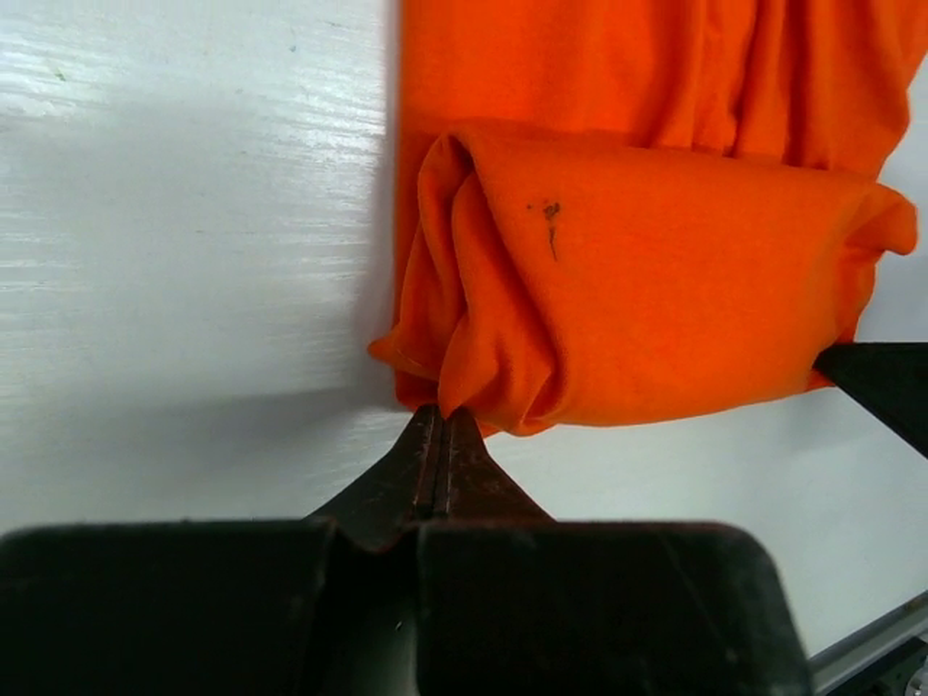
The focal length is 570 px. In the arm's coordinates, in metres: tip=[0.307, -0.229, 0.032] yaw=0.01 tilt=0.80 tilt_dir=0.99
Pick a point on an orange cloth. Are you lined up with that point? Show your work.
Orange cloth: at (645, 218)
Spot straight below the gripper: (425, 395)
Offset right in the picture ≈ 0.057 m
Offset up in the picture ≈ 0.047 m
Picture right, in the arm's axes = (cos(yaw), sin(yaw)) = (cos(0.01), sin(0.01)) = (1.000, 0.010)
Picture up, in the arm's axes = (-sin(yaw), cos(yaw)) = (-0.010, 1.000)
Move = offset right · picture right + offset up · picture up = 0.057 · (1.000, 0.010) + 0.047 · (-0.010, 1.000) = (0.057, 0.048) m
Goal = tip + move = (0.307, -0.229) + (0.057, 0.048) = (0.364, -0.181) m
Distance to move = √(0.057² + 0.048²) = 0.075 m
Lined up (within 0.02 m)? 0.075 ≥ 0.02, so no
